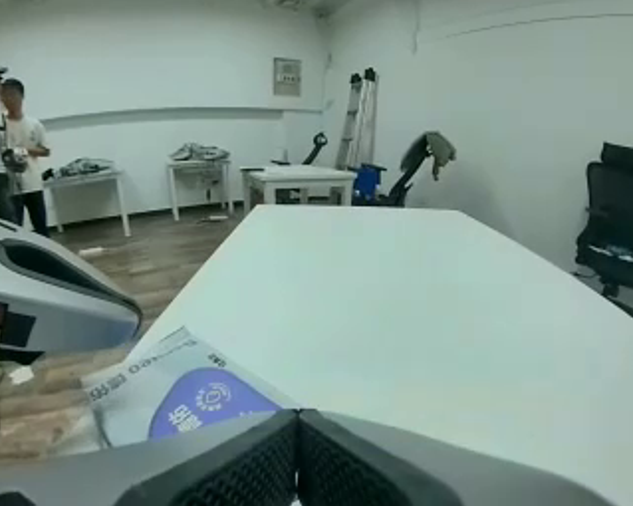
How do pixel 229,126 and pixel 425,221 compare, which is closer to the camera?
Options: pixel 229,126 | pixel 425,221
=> pixel 425,221
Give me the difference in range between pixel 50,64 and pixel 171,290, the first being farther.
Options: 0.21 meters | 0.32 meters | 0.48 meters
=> 0.48 meters
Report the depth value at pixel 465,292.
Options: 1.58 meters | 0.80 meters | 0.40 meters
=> 0.40 meters
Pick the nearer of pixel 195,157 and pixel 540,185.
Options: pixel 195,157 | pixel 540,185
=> pixel 540,185
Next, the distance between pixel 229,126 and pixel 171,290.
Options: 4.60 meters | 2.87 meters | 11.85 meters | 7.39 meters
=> 2.87 meters
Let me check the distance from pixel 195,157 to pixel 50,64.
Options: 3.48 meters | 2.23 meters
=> 2.23 meters
